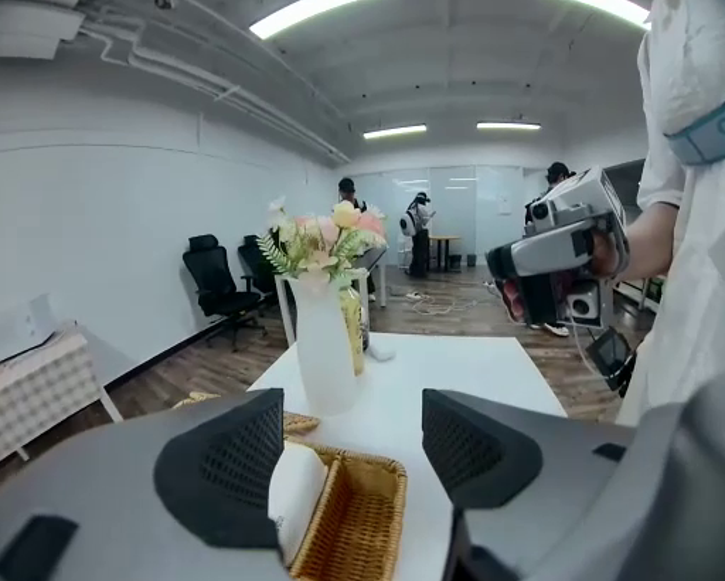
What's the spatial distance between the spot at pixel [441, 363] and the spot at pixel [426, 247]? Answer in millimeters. Just about 3904 mm.
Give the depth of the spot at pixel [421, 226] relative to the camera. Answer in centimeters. 374.6 cm, roughly.
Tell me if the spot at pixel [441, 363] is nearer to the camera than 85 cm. Yes
